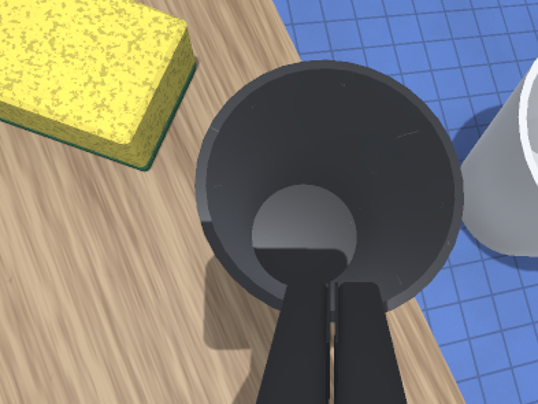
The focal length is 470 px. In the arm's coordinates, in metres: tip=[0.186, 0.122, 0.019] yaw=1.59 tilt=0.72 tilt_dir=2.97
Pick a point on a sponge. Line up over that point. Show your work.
Sponge: pixel (51, 55)
Going straight down, the gripper lands at: (313, 317)
Offset right in the picture ≈ -0.100 m
Offset up in the picture ≈ 0.102 m
Picture right, in the arm's axes = (cos(yaw), sin(yaw)) = (cos(1.59), sin(1.59)) = (-0.019, 1.000)
Picture up, in the arm's axes = (-sin(yaw), cos(yaw)) = (-1.000, -0.019)
Move = offset right · picture right + offset up · picture up = -0.100 · (-0.019, 1.000) + 0.102 · (-1.000, -0.019) = (-0.100, -0.102) m
Target = tip + move = (0.186, 0.122) + (-0.100, -0.102) = (0.086, 0.020) m
Length of the move = √((-0.100)² + (-0.102)²) = 0.143 m
Lined up already (within 0.02 m)? 0.143 ≥ 0.02, so no
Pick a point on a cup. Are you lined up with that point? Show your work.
Cup: pixel (329, 184)
Going straight down, the gripper lands at: (313, 317)
Offset right in the picture ≈ 0.016 m
Offset up in the picture ≈ 0.063 m
Picture right, in the arm's axes = (cos(yaw), sin(yaw)) = (cos(1.59), sin(1.59)) = (-0.019, 1.000)
Picture up, in the arm's axes = (-sin(yaw), cos(yaw)) = (-1.000, -0.019)
Move = offset right · picture right + offset up · picture up = 0.016 · (-0.019, 1.000) + 0.063 · (-1.000, -0.019) = (-0.063, 0.015) m
Target = tip + move = (0.186, 0.122) + (-0.063, 0.015) = (0.123, 0.137) m
Length of the move = √((-0.063)² + 0.015²) = 0.065 m
Lined up (within 0.02 m)? 0.065 ≥ 0.02, so no
